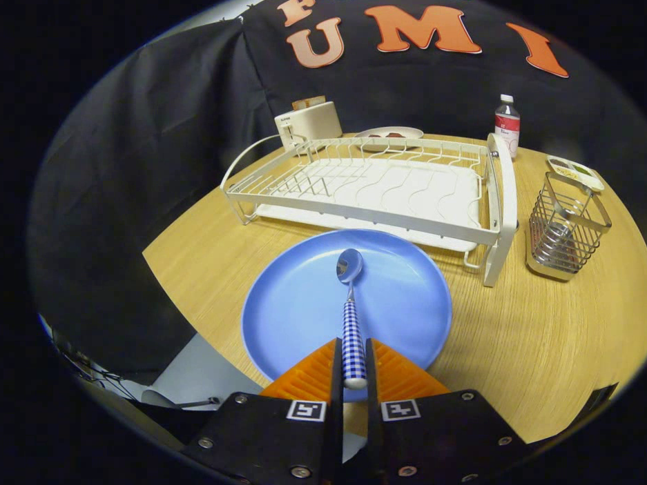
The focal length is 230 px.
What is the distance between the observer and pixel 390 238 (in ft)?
0.72

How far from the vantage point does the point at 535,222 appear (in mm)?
172

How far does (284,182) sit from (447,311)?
1.363ft

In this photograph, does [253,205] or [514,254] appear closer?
[514,254]

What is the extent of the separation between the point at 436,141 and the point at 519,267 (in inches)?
10.41

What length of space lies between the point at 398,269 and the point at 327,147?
570mm

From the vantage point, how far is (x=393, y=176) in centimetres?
36.6

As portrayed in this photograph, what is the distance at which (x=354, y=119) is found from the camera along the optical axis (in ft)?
2.45

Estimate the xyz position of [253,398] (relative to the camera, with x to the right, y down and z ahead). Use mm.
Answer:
(-30, 69, 65)

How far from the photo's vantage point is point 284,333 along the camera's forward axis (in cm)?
19.4

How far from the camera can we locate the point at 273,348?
18.2cm

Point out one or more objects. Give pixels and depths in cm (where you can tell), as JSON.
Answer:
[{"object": "bottle", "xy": [507, 125], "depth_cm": 28.7}, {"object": "wire basket", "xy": [568, 228]}, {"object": "blue plate", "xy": [297, 303], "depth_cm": 21.7}, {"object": "spoon", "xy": [351, 303]}, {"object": "white dish rack", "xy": [373, 190], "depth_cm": 34.7}, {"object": "cream toaster", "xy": [309, 122], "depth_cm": 52.4}]

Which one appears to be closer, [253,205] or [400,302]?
[400,302]

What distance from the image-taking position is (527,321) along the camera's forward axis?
4.94 inches

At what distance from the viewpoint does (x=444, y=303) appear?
0.16 m

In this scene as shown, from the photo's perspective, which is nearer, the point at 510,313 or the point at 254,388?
the point at 510,313

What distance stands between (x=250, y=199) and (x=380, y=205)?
0.19m

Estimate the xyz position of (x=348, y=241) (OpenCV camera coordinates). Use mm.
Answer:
(27, -1, 247)
